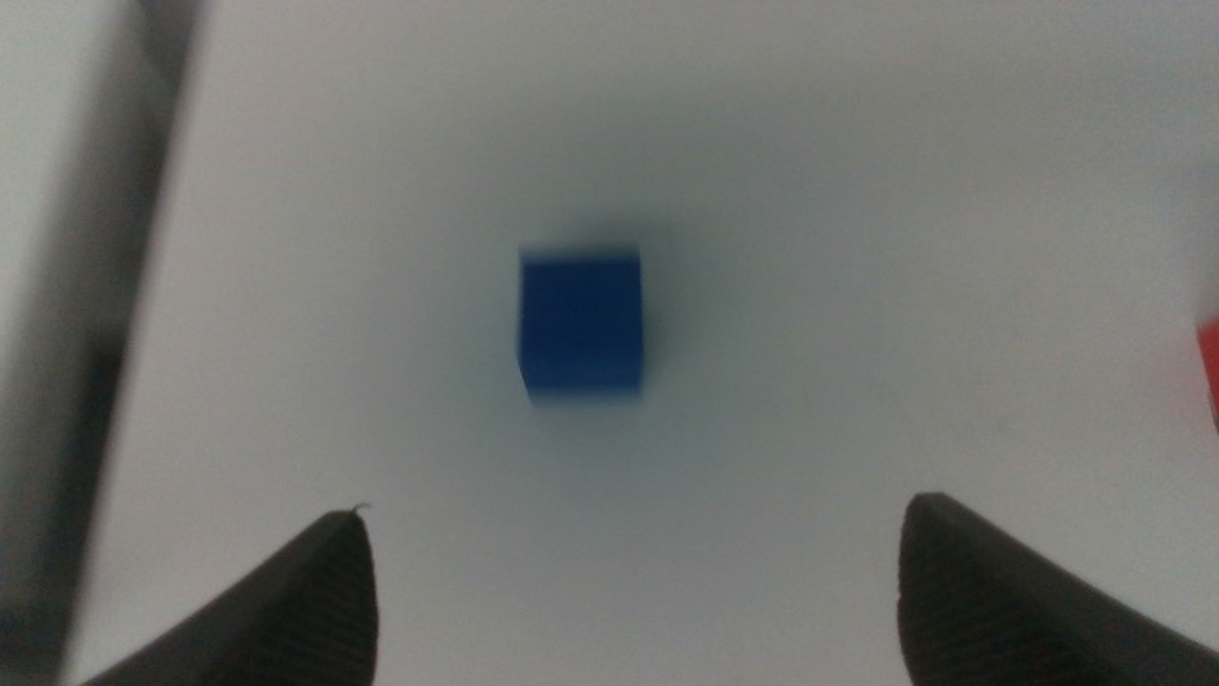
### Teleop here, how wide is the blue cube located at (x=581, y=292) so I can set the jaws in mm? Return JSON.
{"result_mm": 46}

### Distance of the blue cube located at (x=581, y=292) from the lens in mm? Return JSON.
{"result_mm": 331}

